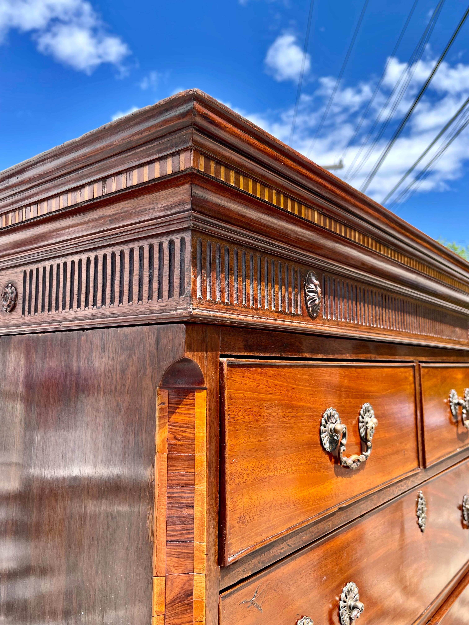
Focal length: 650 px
**How far is the brass shell-shaped backplate seen at (421, 511) from me, looking through this camera?**
1041 millimetres.

**Could you tell me how long the brass shell-shaped backplate seen at (421, 511) is in the real world?**
67 millimetres.

**How big is the carved shell ornament seen at (313, 294) along its longest side?**
58 millimetres.

